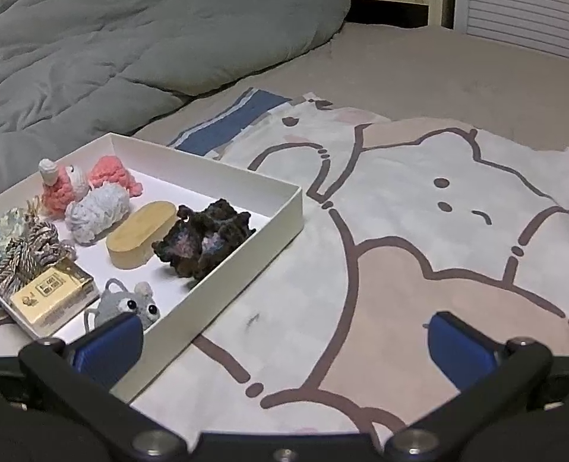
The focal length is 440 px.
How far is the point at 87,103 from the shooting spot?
2.007ft

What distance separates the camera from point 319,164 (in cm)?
56.1

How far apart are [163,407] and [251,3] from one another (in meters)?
0.916

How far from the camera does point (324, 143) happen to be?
0.599m

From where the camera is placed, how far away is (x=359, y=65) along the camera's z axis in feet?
2.877

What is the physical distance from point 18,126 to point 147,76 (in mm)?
237

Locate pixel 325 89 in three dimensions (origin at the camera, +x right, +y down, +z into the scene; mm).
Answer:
(74, -257, 780)

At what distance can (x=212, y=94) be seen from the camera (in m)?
0.822

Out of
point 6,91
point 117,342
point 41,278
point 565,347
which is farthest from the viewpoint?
point 6,91

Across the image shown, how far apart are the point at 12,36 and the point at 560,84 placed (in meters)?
1.142

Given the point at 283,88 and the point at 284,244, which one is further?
the point at 283,88

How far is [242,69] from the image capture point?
842 millimetres

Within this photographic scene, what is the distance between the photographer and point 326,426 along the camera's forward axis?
283mm

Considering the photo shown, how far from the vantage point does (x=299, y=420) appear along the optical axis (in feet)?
0.947

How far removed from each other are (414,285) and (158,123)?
0.524 m

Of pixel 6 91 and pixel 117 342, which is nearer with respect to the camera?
pixel 117 342

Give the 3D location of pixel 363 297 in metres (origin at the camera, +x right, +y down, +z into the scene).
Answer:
(0.068, 0.058, 0.378)

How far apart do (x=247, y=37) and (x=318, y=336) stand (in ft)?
2.329

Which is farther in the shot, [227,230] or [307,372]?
[227,230]

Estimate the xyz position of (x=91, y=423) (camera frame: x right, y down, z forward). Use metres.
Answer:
(-0.030, 0.030, 0.059)

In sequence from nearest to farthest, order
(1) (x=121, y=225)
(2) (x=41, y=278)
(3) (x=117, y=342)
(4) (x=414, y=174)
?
(3) (x=117, y=342) → (2) (x=41, y=278) → (1) (x=121, y=225) → (4) (x=414, y=174)

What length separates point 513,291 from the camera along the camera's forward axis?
0.358 meters

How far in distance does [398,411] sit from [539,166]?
398 mm
